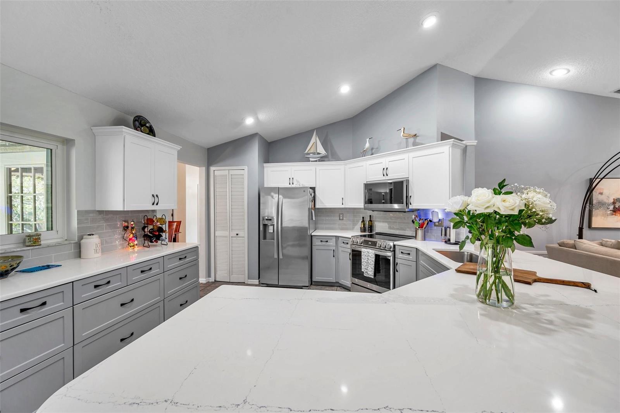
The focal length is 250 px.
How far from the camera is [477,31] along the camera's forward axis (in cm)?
268

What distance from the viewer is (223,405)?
1.79 feet

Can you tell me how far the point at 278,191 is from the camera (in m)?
4.16

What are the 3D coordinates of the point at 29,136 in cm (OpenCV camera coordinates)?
(-228, -57, 200)

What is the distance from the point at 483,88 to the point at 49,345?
18.6 feet

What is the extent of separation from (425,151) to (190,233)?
163 inches

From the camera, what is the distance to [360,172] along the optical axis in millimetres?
4117

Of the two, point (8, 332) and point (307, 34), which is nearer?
point (8, 332)

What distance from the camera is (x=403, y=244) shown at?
3176mm

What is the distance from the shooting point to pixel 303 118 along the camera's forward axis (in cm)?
410

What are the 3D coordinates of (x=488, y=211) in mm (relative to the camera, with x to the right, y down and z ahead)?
(718, 22, 991)

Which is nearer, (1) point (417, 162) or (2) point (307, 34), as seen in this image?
(2) point (307, 34)

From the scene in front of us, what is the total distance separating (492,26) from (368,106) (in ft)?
6.46

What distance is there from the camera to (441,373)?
0.65 m

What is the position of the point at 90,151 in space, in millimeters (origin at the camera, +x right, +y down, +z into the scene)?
(-2111, -529, 2367)

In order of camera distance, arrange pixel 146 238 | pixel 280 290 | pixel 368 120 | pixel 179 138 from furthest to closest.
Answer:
pixel 368 120 → pixel 179 138 → pixel 146 238 → pixel 280 290

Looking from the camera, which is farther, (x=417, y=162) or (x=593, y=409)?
(x=417, y=162)

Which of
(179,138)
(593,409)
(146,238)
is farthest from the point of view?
(179,138)

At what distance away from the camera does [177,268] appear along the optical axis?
110 inches

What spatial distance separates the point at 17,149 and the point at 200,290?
280 cm

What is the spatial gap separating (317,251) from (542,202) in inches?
134

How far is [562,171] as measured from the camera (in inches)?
156

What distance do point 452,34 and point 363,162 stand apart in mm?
1918
